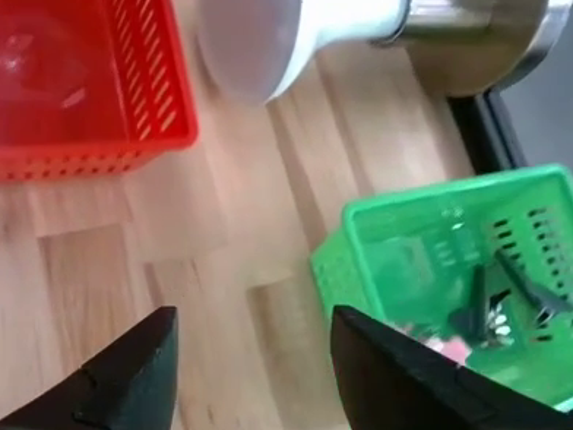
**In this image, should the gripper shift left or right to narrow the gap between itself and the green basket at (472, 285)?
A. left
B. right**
B

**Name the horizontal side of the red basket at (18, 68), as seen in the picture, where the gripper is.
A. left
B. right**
B

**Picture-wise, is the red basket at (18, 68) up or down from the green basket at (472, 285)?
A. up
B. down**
A

